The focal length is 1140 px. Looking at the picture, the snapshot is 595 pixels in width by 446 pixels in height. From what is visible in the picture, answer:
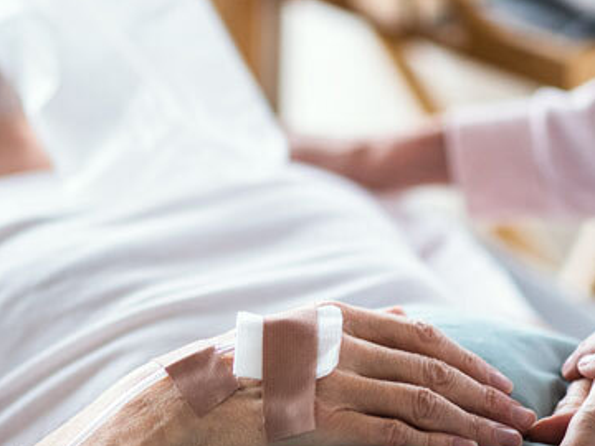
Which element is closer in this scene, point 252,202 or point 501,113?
point 252,202

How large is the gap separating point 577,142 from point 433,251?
20 cm

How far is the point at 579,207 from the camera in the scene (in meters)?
1.26

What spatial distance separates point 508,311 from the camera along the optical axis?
3.83 feet

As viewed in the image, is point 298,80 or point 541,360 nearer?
point 541,360

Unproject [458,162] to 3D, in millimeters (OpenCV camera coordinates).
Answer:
(178, -67, 1274)

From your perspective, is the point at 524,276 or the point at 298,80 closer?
the point at 524,276

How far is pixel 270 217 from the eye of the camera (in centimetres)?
106

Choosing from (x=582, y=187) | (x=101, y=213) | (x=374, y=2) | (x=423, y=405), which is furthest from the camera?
(x=374, y=2)

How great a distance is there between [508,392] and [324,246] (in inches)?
12.2

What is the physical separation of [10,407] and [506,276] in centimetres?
71

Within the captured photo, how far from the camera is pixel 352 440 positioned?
685mm

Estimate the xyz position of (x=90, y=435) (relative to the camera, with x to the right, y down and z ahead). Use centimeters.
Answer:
(-13, 13, 71)

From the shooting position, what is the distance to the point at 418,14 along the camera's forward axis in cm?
197

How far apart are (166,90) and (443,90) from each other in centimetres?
150

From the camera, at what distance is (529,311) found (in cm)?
122

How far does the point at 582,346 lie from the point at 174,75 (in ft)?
1.65

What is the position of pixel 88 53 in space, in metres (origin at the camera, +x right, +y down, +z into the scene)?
(-0.20, -0.16, 1.07)

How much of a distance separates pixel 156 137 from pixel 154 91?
44 mm

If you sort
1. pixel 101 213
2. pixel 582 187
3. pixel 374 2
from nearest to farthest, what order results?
1. pixel 101 213
2. pixel 582 187
3. pixel 374 2

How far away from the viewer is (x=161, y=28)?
1121mm

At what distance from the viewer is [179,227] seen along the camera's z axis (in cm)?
103

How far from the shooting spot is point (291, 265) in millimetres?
976
